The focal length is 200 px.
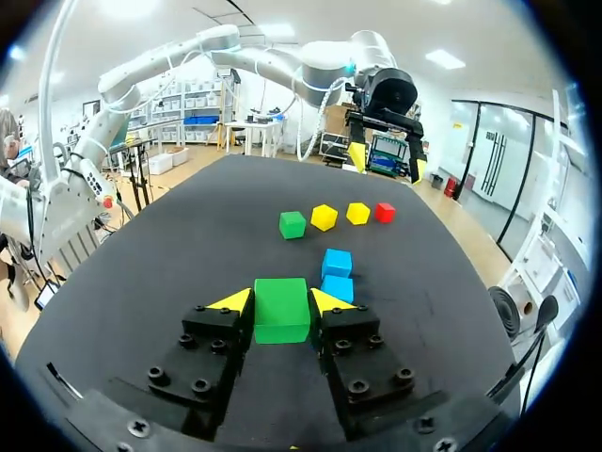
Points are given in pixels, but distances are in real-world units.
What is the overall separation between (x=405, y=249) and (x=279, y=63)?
50.5 centimetres

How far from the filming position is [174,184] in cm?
219.0

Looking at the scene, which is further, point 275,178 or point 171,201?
point 275,178

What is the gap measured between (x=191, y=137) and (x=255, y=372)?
5049 mm

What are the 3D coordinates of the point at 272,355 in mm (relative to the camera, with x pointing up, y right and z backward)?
(-122, -13, -146)

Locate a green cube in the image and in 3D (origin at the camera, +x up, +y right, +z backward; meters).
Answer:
(280, 315), at (-0.048, -0.003, -0.090)

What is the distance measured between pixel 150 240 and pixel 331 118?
13.147 feet

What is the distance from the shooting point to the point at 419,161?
24.0cm

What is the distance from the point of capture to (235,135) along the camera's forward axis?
12.300 feet

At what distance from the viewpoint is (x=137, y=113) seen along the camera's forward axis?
11.524ft

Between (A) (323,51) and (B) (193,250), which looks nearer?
(B) (193,250)

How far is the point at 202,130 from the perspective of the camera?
13.191 ft

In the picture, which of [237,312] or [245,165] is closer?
[237,312]

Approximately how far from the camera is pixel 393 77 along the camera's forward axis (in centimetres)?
18.9

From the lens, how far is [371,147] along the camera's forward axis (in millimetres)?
3551

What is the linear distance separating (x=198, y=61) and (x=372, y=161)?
180.48 inches

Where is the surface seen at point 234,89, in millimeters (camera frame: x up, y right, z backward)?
(2837, -1163, -3610)

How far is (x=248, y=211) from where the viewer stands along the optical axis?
0.353 m
